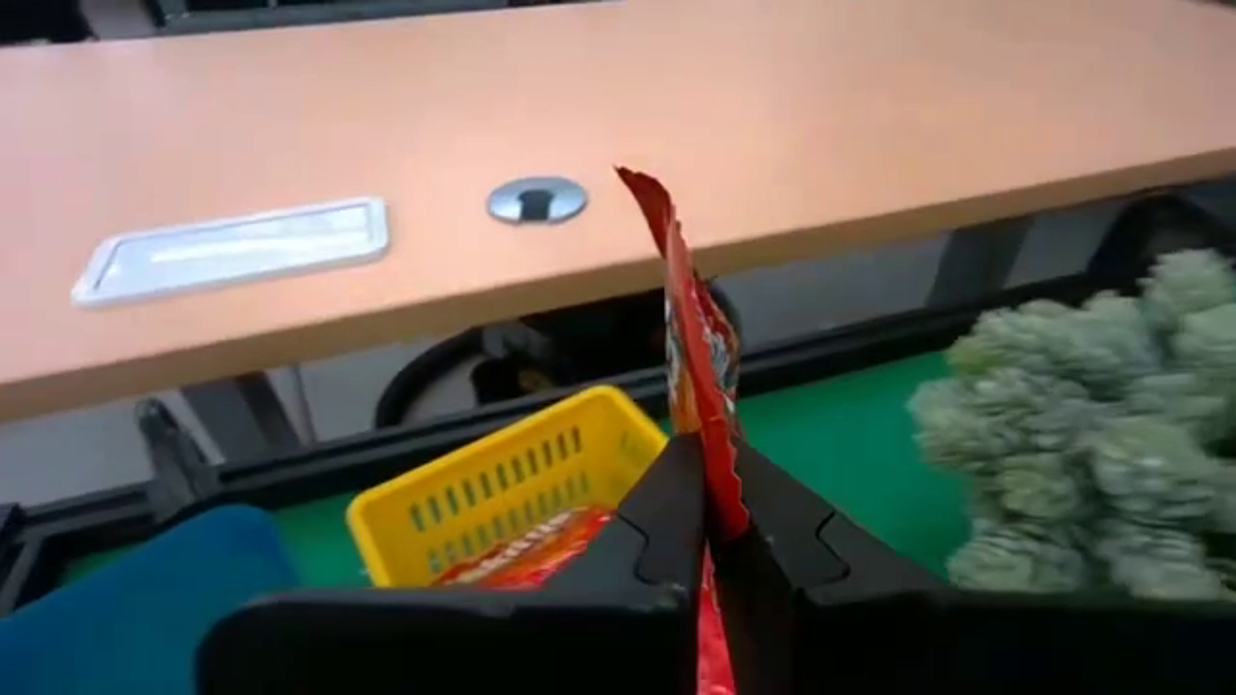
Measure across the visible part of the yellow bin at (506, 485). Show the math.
True span ≈ 11.4 cm
Edge pixels: (364, 557), (653, 423)
Span in the image = sqrt((653 - 364)^2 + (557 - 423)^2) = 319 px
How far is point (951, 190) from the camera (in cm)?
49.2
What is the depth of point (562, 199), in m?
0.467
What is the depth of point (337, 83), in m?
0.669
